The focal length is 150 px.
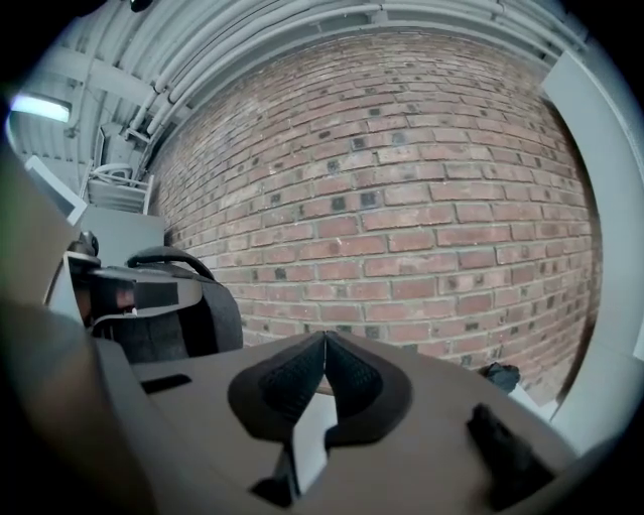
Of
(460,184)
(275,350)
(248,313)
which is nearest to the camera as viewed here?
(275,350)

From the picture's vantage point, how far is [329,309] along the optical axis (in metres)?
0.406

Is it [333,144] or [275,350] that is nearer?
[275,350]

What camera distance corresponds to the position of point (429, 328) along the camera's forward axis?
32.0cm

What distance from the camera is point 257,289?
484 millimetres

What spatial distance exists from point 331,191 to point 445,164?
12.81 inches

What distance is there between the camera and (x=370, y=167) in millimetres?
363

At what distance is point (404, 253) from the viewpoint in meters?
0.343

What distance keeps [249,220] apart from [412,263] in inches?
20.39

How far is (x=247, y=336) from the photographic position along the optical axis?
0.509 metres

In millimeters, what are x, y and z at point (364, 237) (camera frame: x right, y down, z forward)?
(107, -51, 373)

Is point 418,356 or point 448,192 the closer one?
point 418,356

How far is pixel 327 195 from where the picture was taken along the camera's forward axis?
405 millimetres

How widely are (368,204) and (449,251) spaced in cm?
23.7

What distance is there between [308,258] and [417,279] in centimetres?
28.9

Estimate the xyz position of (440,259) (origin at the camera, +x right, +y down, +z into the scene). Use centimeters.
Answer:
(28.9, 0.5, 31.3)

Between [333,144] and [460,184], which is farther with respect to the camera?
[333,144]

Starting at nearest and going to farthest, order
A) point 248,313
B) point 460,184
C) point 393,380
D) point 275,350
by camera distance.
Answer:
point 393,380 < point 275,350 < point 460,184 < point 248,313

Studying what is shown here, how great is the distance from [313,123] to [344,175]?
244 millimetres

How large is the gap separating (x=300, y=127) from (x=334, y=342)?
611mm

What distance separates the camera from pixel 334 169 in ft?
1.296

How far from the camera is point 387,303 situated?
35.6 cm

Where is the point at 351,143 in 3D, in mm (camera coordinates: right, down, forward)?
(83, -331, 377)
